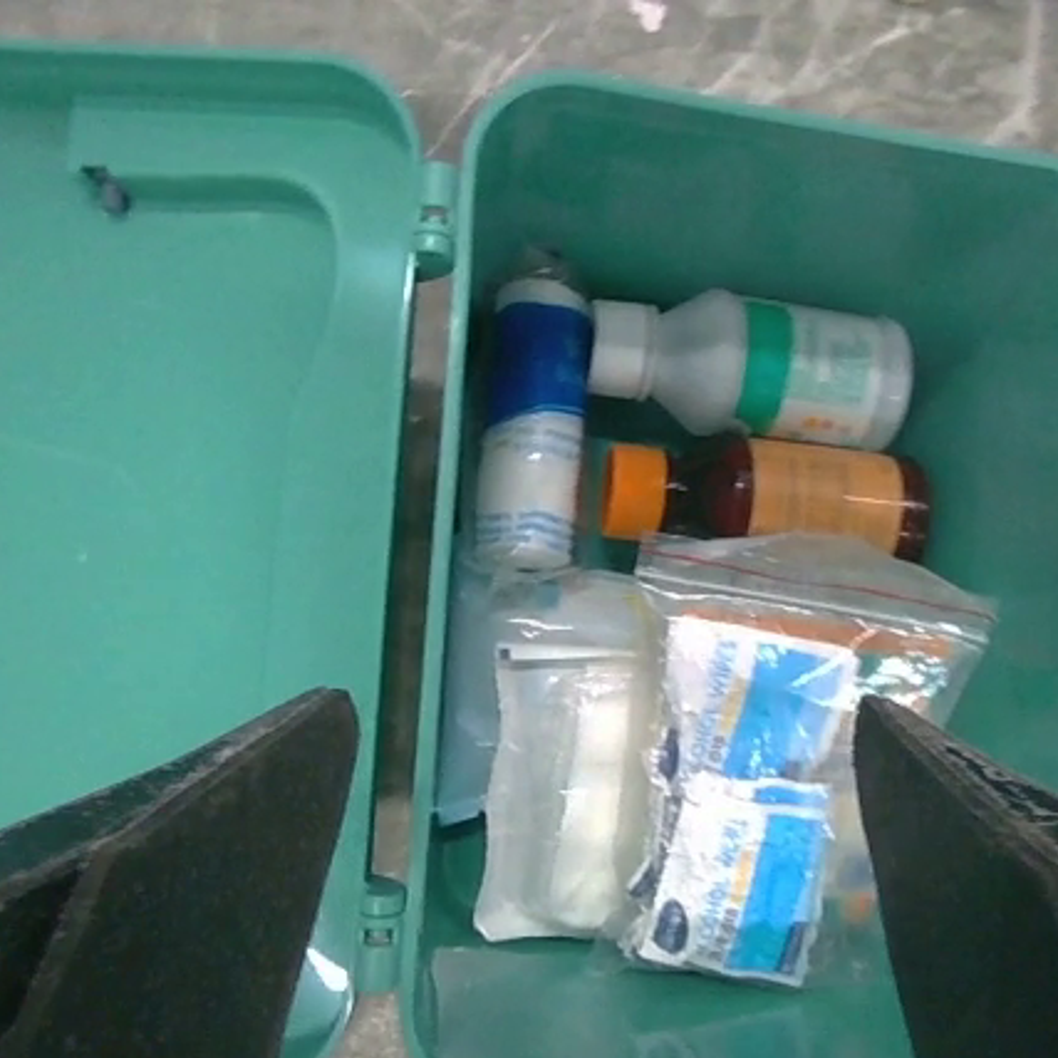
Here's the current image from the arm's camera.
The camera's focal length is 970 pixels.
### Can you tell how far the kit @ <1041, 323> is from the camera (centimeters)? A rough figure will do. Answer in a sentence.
The depth of the kit @ <1041, 323> is 25 centimeters.

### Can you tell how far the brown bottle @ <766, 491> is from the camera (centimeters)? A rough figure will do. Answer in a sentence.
The depth of the brown bottle @ <766, 491> is 29 centimeters.

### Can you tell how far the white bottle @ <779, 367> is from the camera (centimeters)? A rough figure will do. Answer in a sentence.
The depth of the white bottle @ <779, 367> is 29 centimeters.

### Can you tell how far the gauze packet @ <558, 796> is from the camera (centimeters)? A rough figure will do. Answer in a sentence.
The depth of the gauze packet @ <558, 796> is 27 centimeters.

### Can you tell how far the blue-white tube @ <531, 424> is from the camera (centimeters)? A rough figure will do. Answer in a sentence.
The depth of the blue-white tube @ <531, 424> is 28 centimeters.

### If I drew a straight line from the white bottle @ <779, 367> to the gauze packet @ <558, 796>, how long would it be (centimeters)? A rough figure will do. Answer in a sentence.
The estimated distance from the gauze packet @ <558, 796> to the white bottle @ <779, 367> is 14 centimeters.

